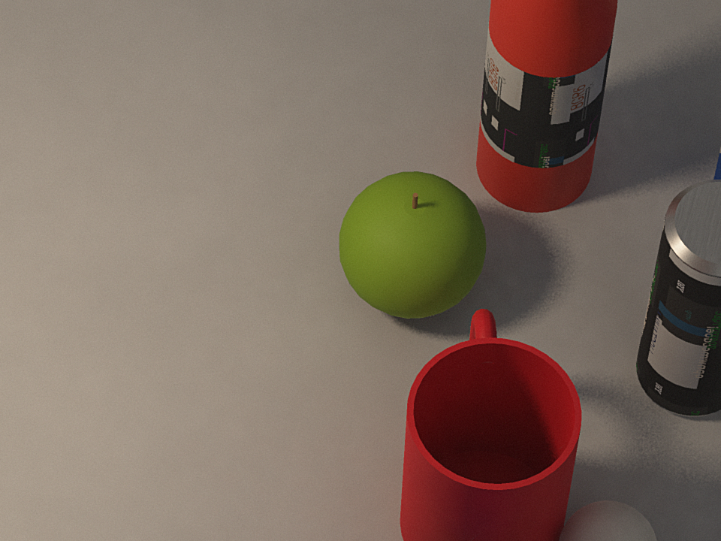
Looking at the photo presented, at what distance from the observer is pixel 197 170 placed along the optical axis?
139.3 cm

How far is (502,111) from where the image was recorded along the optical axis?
4.342ft

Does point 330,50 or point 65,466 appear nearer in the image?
point 65,466

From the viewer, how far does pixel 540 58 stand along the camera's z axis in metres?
1.274

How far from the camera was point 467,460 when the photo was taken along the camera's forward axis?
51.14 inches

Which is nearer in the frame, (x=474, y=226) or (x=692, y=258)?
(x=692, y=258)

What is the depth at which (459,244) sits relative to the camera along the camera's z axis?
1.302 m

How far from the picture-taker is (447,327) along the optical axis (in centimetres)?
134.4

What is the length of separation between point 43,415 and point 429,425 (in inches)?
7.64

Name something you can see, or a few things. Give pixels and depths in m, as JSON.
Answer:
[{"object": "mug", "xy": [489, 438], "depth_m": 1.291}]

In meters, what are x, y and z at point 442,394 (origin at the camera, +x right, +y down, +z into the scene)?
(0.038, 0.057, 1.242)

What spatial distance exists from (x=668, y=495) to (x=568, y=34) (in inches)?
8.90

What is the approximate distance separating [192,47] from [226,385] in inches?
8.23

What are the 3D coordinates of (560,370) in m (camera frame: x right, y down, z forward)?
(0.090, 0.045, 1.211)

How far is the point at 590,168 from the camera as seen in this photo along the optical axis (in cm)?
138.1

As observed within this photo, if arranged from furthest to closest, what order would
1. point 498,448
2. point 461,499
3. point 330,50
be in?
point 330,50, point 498,448, point 461,499

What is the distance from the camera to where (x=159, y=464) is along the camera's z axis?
1299 millimetres

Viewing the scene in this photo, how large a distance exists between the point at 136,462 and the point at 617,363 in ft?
0.794
